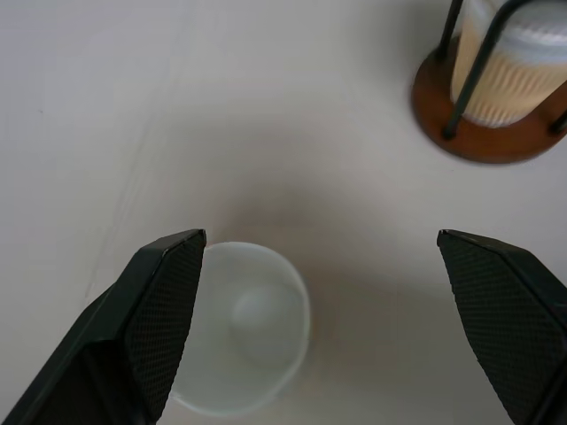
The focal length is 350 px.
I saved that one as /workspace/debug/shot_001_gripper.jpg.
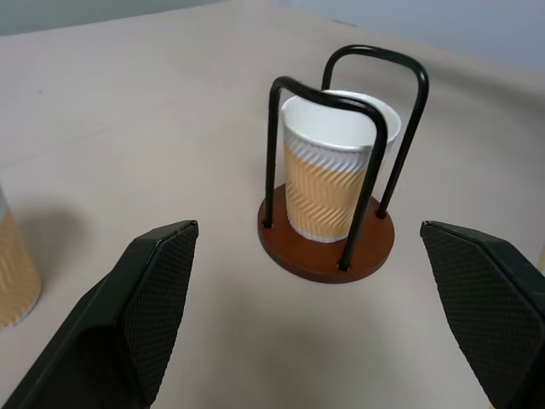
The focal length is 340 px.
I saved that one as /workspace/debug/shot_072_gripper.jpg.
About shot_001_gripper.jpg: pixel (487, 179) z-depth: 22.8 centimetres
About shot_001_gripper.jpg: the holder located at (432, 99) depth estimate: 23.7 centimetres
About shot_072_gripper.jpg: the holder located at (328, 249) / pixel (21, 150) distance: 30.3 centimetres
